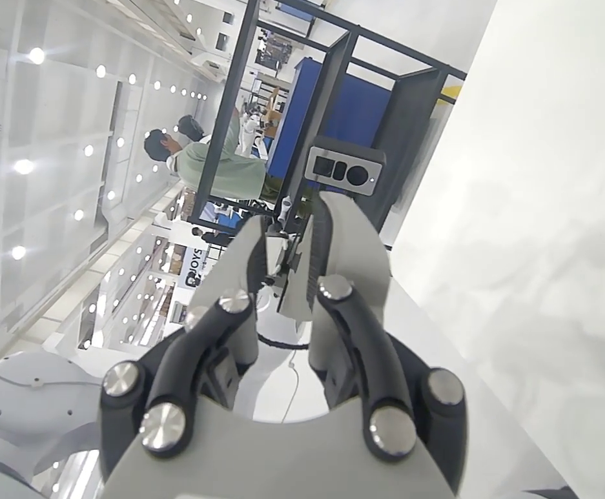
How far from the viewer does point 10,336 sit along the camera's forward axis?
4.097 meters

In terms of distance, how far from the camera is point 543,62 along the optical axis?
37.5 centimetres

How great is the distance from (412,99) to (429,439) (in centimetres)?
138.7

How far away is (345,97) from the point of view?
1513mm

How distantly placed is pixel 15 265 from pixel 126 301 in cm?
210.0

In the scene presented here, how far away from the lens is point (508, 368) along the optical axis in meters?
0.348

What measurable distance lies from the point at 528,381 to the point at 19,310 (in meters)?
6.003

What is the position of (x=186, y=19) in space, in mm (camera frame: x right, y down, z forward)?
(-2040, -4189, 4979)

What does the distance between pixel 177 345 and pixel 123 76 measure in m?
6.626

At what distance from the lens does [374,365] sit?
70 millimetres

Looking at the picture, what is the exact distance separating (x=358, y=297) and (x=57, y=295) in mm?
6308

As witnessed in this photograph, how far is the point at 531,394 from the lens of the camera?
32.0cm

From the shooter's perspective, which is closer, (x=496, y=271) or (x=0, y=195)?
(x=496, y=271)

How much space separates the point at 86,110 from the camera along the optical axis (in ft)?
14.135

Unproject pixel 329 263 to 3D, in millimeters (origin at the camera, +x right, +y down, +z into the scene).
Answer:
(10, 4, 104)

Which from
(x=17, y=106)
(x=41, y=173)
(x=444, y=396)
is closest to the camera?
(x=444, y=396)

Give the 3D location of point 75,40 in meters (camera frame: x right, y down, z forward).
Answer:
(-3.129, -2.890, 3.612)

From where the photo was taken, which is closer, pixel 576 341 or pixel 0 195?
pixel 576 341

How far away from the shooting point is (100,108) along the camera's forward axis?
182.32 inches

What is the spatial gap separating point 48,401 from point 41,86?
483.9cm

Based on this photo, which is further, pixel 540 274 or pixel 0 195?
pixel 0 195

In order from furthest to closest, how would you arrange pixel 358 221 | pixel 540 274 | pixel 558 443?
pixel 540 274
pixel 558 443
pixel 358 221

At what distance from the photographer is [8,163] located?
10.710 feet
